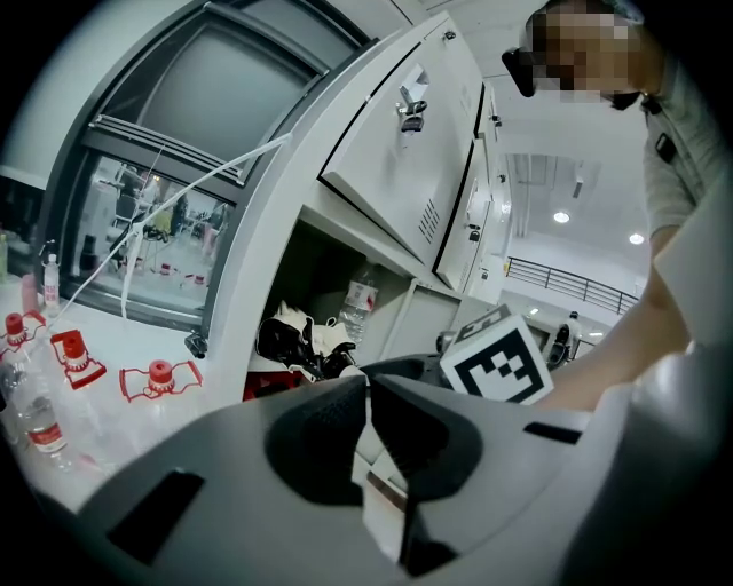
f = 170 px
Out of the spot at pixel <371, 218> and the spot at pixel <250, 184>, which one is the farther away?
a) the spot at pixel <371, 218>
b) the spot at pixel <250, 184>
b)
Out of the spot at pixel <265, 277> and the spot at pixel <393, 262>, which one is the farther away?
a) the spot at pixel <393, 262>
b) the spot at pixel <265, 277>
a)
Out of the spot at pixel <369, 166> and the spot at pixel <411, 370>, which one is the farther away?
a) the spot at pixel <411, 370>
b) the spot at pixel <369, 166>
a)
